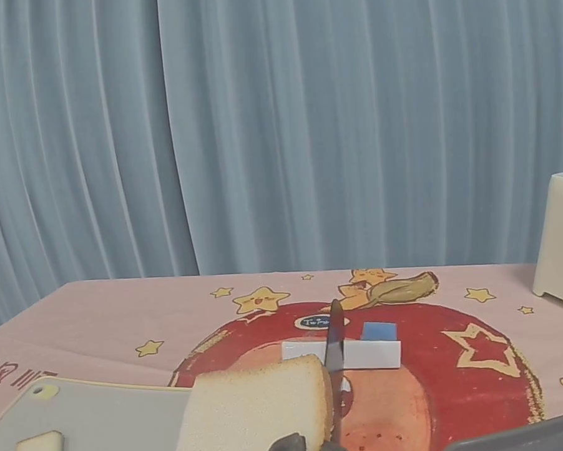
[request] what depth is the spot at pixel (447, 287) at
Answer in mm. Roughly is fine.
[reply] 413 millimeters
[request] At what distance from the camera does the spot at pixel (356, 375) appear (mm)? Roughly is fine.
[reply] 276 millimeters
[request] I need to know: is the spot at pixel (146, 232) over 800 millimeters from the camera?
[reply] Yes
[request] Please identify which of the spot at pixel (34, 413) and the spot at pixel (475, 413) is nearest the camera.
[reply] The spot at pixel (475, 413)
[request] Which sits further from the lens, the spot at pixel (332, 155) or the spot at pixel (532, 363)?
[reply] The spot at pixel (332, 155)
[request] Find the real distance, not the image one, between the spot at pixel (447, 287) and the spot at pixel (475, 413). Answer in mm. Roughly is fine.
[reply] 235 millimeters
